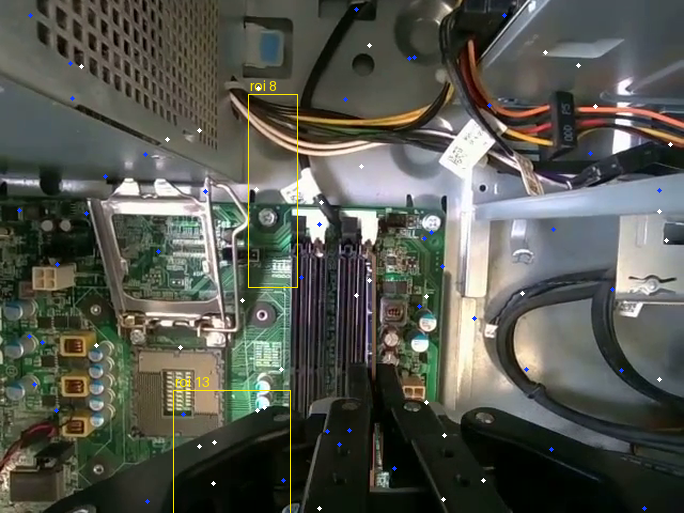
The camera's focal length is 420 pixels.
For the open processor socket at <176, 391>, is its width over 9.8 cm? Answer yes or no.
No

